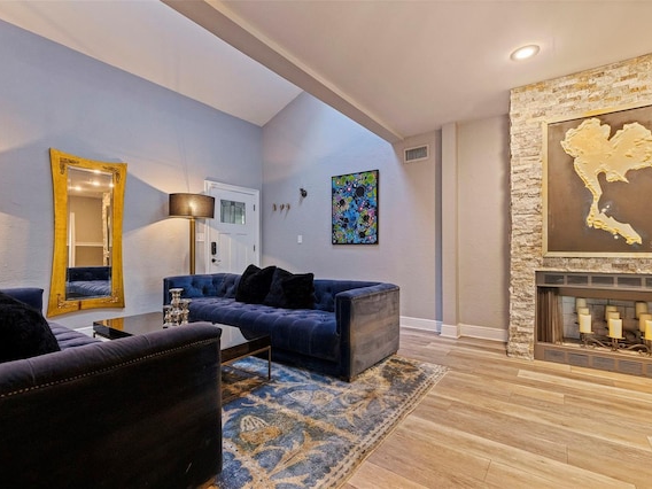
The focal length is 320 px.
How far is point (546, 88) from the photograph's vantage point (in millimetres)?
3002

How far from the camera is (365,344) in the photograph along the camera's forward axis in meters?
2.64

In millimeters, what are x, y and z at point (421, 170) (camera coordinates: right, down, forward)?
(1269, -980, 4201)

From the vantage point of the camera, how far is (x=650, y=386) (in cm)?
244

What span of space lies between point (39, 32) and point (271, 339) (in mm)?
4031

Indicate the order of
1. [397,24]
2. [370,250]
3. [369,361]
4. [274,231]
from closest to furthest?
1. [397,24]
2. [369,361]
3. [370,250]
4. [274,231]

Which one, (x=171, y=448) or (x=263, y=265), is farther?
(x=263, y=265)

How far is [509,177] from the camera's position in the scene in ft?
11.7

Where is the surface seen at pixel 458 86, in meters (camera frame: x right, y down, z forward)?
(1.28, -1.53, 3.07)

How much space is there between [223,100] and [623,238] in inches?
207

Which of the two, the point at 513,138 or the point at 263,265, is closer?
the point at 513,138

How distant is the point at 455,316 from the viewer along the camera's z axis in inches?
150

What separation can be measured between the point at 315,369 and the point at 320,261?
2597 millimetres

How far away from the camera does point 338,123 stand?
16.3 ft

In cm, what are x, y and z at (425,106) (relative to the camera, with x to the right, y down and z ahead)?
(108, -151, 346)

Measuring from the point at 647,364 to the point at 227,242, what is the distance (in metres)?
5.14

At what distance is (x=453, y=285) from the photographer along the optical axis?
12.6 ft

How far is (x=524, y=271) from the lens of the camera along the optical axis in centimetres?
308

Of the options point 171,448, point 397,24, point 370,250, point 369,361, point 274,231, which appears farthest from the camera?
point 274,231

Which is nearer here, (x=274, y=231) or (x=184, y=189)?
(x=184, y=189)

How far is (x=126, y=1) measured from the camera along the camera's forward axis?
333 centimetres

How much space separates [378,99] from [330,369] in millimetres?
2675

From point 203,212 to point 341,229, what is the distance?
6.60ft
